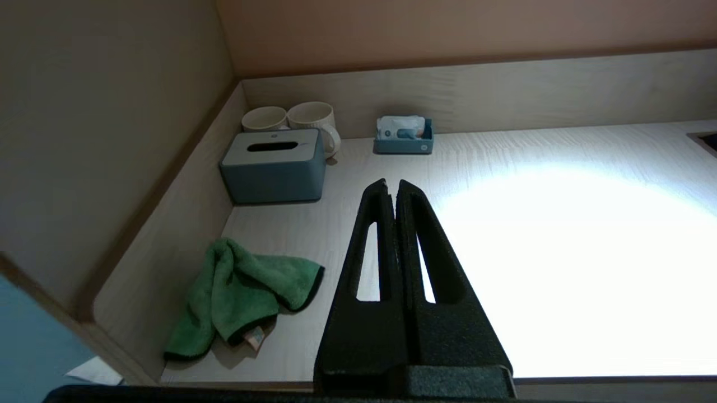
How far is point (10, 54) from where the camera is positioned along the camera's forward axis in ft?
0.928

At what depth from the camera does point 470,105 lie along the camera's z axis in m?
0.755

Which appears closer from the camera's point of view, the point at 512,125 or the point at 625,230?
the point at 625,230

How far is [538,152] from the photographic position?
725mm

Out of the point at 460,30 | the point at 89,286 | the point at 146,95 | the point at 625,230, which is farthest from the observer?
the point at 460,30

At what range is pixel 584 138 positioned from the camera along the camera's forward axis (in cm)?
74.9

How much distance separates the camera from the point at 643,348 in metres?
0.419

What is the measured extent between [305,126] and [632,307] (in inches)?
22.74

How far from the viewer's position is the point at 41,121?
0.306 m

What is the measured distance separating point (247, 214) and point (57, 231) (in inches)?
13.18

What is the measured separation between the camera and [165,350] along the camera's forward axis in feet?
1.418

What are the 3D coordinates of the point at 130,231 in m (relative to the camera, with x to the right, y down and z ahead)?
(-0.256, 0.028, 0.403)

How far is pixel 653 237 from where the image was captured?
0.541 meters

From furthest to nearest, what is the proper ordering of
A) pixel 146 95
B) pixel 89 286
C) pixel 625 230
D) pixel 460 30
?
pixel 460 30 → pixel 625 230 → pixel 146 95 → pixel 89 286

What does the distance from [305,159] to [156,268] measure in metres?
0.273

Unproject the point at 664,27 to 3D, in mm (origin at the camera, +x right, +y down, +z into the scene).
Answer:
(563, -331, 664)

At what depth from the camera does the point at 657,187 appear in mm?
624

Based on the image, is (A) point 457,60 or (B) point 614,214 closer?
(B) point 614,214

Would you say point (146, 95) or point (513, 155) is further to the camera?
point (513, 155)

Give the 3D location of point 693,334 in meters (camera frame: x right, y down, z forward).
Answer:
(0.398, 0.154, 0.429)

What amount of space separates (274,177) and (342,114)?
0.240m

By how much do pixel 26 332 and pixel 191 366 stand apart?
596 mm

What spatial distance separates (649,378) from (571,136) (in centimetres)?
50.6
